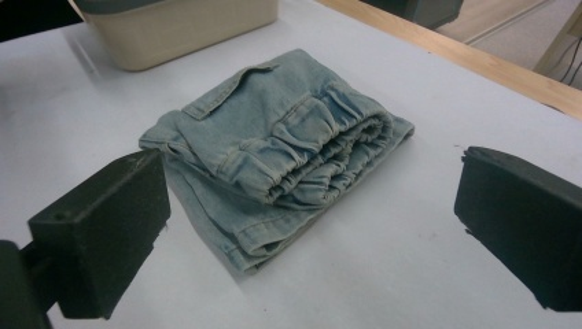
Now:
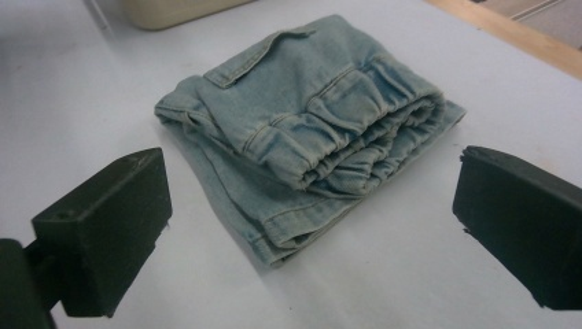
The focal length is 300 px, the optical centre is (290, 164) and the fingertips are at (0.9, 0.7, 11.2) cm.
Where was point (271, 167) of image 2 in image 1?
[241, 186]
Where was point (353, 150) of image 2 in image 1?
[313, 166]
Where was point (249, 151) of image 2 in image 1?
[222, 173]
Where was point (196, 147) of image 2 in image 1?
[178, 173]
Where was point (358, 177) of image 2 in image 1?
[319, 189]
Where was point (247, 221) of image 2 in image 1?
[224, 235]
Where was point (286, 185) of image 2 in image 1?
[256, 201]
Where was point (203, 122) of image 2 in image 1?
[182, 151]
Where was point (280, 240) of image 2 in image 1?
[251, 248]
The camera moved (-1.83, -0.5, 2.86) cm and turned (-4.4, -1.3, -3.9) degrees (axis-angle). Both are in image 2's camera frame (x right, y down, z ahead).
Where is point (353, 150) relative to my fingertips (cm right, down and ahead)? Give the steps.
Match in image 1: (313, 166)
Lens distortion: small
With the camera's turn undone = (313, 166) rotated by (4.4, 1.3, 3.9) degrees = (321, 145)
Parallax in x = 321 - 353 = -32 px
Pixels from centre = 321 - 290 = 31 px
Depth = (focal length * move right - pixels from centre * move ahead) / parallax = (300 * (-1.83) - 31 * 2.86) / (-32) = (-549 - 88.66) / (-32) = -637.66 / (-32) = 19.9 cm
Right of the camera = (x - centre x) * depth / focal length = (353 - 290) * 19.9 / 300 = 4.2 cm
Down from the camera = (y - centre y) * depth / focal length = (150 - 164) * 19.9 / 300 = -0.9 cm
From the fingertips = (right, down, depth) - fingertips = (4.2, -0.9, 19.9) - (0.9, 0.7, 11.2) = (3.3, -1.6, 8.7) cm
Between the fingers? no
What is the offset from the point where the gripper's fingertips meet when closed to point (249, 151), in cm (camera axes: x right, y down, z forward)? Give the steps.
Match in image 1: (222, 173)
Lens distortion: small
With the camera's turn undone = (222, 173) rotated by (4.4, 1.3, 3.9) degrees = (229, 146)
Parallax in x = 229 - 249 = -20 px
Pixels from centre = 229 - 290 = -61 px
Depth = (focal length * move right - pixels from centre * move ahead) / parallax = (300 * (-1.83) - (-61) * 2.86) / (-20) = (-549 - (-174.46)) / (-20) = -374.54 / (-20) = 18.7 cm
Right of the camera = (x - centre x) * depth / focal length = (249 - 290) * 18.7 / 300 = -2.6 cm
Down from the camera = (y - centre y) * depth / focal length = (151 - 164) * 18.7 / 300 = -0.8 cm
From the fingertips = (right, down, depth) - fingertips = (-2.6, -0.8, 18.7) - (0.9, 0.7, 11.2) = (-3.5, -1.5, 7.5) cm
Between the fingers? no
